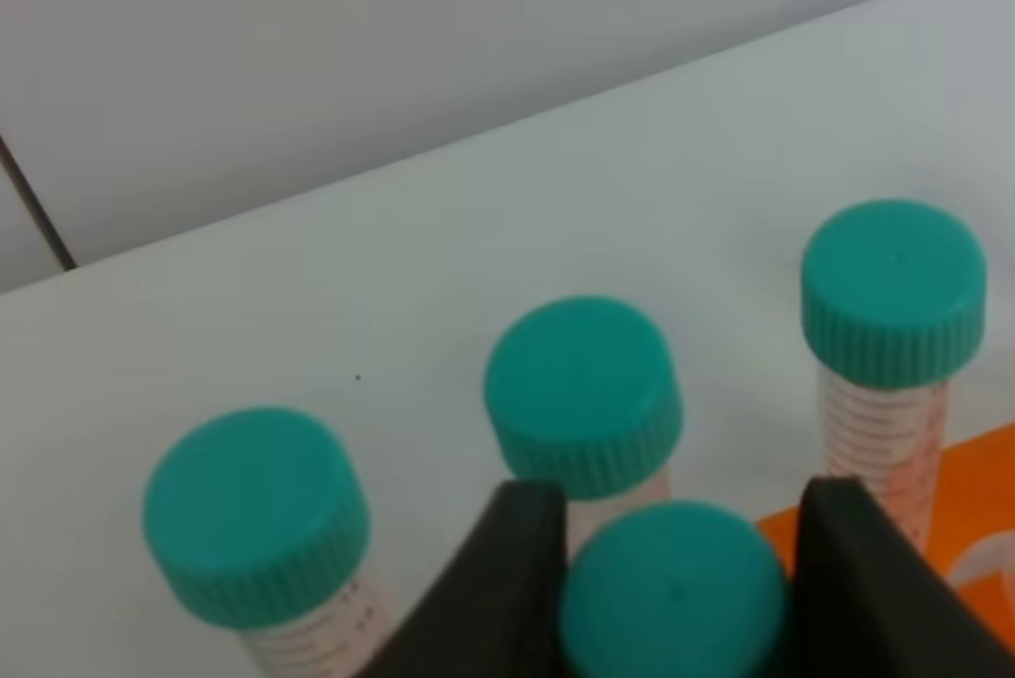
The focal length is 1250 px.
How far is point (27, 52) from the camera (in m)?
0.31
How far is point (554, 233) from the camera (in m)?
0.34
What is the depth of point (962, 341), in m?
0.12
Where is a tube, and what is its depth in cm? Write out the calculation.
Position in the image: (674, 627)
Endpoints: (560, 628), (788, 628)
Size in pixels = 788 - 560 = 228 px
True size: about 1.9 cm
Distance = focal length * true size / size in pixels = 1250 * 1.9 / 228 = 10.4 cm
